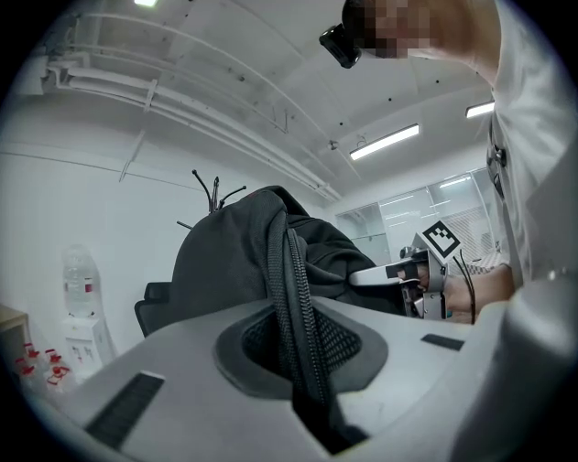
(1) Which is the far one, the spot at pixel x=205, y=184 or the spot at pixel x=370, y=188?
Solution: The spot at pixel x=370, y=188
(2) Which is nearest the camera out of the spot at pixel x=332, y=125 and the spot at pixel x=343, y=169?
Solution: The spot at pixel x=332, y=125
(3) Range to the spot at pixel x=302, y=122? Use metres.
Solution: 2.2 metres
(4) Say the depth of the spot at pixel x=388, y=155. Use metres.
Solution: 2.6 metres
